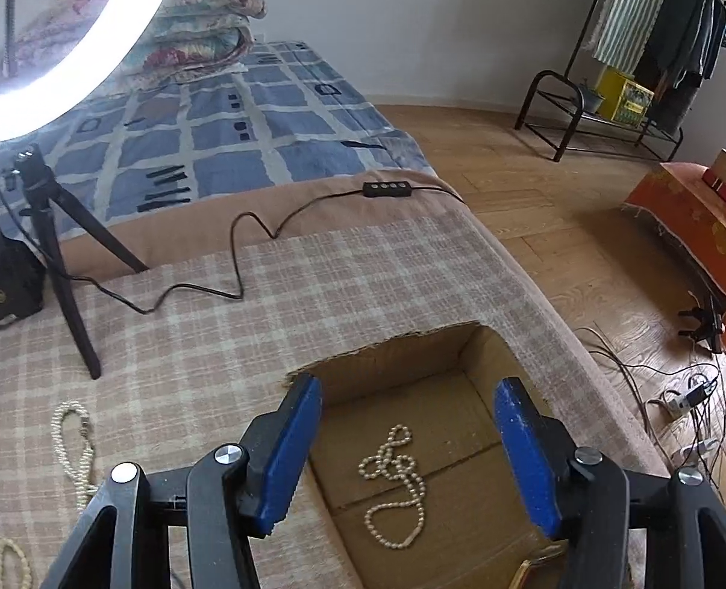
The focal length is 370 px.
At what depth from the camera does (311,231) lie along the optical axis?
42.7 centimetres

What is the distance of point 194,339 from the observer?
0.315m

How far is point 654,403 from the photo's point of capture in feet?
2.281

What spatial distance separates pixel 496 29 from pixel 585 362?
70.17 inches

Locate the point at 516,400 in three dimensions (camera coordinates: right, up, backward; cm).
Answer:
(4.2, -3.0, -9.5)

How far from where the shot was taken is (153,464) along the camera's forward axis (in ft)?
0.771

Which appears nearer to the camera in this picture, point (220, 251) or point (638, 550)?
point (638, 550)

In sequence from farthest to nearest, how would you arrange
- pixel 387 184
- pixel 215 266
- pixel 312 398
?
1. pixel 387 184
2. pixel 215 266
3. pixel 312 398

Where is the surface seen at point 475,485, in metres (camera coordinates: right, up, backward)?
(0.084, -0.151, -0.254)

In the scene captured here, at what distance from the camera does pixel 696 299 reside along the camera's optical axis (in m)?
0.997

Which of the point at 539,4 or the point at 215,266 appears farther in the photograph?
the point at 539,4

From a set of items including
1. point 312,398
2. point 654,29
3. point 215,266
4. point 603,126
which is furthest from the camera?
point 603,126

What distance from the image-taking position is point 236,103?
0.702 metres

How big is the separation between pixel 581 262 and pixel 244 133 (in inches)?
39.71

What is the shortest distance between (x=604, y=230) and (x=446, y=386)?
48.95 inches

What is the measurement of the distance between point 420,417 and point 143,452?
0.230 m

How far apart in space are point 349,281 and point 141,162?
44.0cm

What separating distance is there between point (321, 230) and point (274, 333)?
152 millimetres

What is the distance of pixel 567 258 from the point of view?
3.333 feet

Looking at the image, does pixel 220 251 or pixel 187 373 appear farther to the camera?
pixel 220 251

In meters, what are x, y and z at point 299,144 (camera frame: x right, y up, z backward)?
(-0.113, 0.256, -0.597)

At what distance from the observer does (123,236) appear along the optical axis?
382 mm

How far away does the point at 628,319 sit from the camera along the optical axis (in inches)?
34.65
